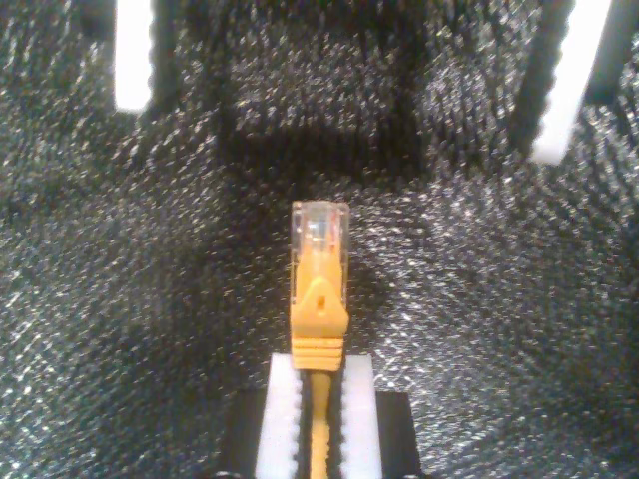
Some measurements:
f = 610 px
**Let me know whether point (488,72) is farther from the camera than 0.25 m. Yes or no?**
yes

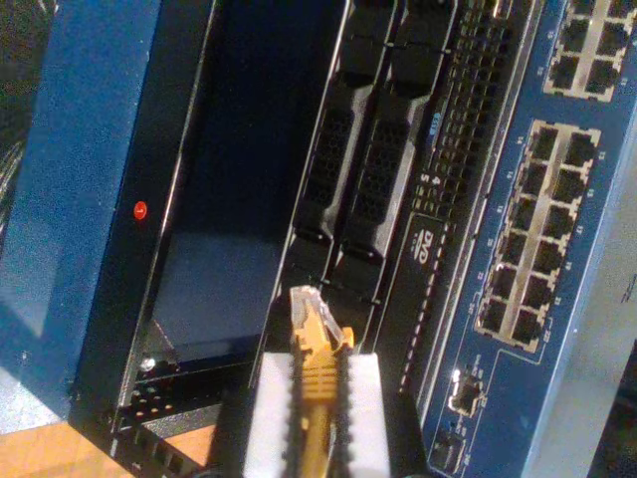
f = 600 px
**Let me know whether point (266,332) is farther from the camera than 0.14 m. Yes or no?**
yes

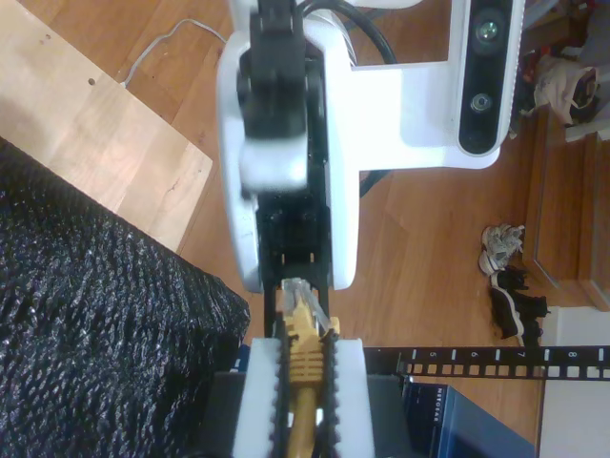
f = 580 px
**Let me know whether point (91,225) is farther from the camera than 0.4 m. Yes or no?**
yes

